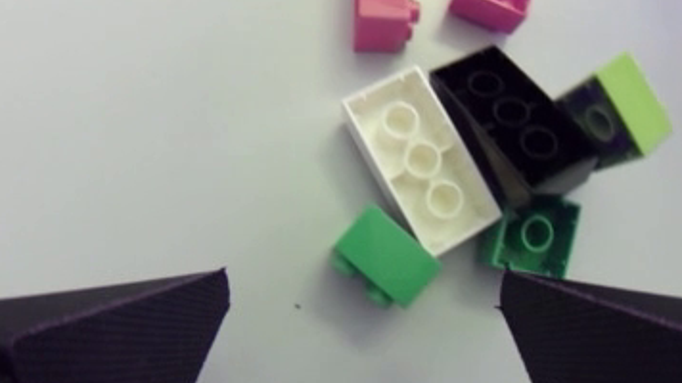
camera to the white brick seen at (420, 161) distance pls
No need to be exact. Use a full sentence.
The range from the camera to the white brick seen at (420, 161) is 6 in.
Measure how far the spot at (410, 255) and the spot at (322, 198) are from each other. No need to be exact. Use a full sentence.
The spot at (410, 255) and the spot at (322, 198) sit about 2 in from each other.
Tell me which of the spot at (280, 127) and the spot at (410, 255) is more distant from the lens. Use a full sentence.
Between the spot at (410, 255) and the spot at (280, 127), the one that lies farther from the camera is the spot at (280, 127).
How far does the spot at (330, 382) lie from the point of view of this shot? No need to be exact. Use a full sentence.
The spot at (330, 382) appears at a camera distance of 6 in.
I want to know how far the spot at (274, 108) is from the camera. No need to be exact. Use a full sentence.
Looking through the camera, the spot at (274, 108) is about 7 in away.
